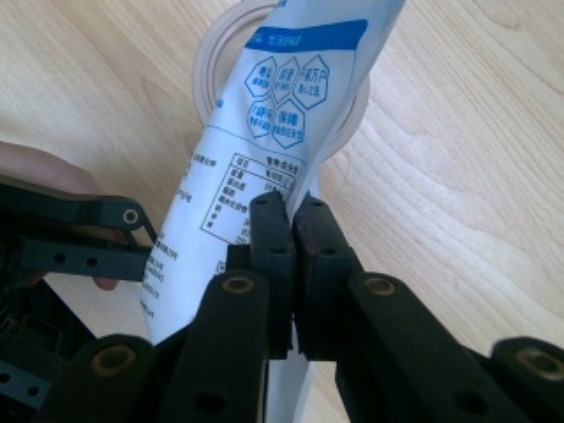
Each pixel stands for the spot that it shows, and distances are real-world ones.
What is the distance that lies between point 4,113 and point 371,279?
0.891 feet

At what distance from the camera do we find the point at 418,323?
0.211 ft

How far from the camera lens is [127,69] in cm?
24.8

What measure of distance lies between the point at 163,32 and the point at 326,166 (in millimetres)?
143

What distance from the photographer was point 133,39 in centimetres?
24.8

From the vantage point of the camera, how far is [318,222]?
96 mm

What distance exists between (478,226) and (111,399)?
11.22 inches

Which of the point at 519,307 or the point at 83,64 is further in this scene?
the point at 519,307

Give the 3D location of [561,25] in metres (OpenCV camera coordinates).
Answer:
(0.195, -0.130, 0.282)

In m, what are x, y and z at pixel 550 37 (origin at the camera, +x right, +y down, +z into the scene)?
(0.188, -0.122, 0.282)

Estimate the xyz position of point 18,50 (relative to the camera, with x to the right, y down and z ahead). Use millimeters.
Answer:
(-175, -107, 240)

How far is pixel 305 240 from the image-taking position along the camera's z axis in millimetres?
88

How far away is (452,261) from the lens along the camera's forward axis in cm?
28.1

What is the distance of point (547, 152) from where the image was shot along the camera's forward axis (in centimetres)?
28.6

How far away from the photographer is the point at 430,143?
10.84 inches

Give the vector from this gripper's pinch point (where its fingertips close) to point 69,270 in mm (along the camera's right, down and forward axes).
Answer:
(-85, 17, 35)

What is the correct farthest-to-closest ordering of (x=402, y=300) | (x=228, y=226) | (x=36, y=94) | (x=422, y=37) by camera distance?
(x=422, y=37)
(x=36, y=94)
(x=228, y=226)
(x=402, y=300)

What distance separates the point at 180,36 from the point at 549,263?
30.5 cm

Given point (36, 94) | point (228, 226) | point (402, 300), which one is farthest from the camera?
point (36, 94)

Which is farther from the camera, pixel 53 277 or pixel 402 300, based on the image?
pixel 53 277

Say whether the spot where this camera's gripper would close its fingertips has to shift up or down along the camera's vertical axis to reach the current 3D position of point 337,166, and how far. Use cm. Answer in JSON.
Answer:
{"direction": "up", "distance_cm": 3.8}

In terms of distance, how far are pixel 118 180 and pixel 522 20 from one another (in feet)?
0.99

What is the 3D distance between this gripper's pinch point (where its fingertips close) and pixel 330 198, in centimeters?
16.0

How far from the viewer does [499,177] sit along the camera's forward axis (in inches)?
11.13

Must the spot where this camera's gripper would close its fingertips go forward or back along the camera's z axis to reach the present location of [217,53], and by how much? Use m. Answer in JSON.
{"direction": "forward", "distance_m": 0.055}

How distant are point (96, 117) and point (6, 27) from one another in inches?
3.25

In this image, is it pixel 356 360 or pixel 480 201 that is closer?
pixel 356 360
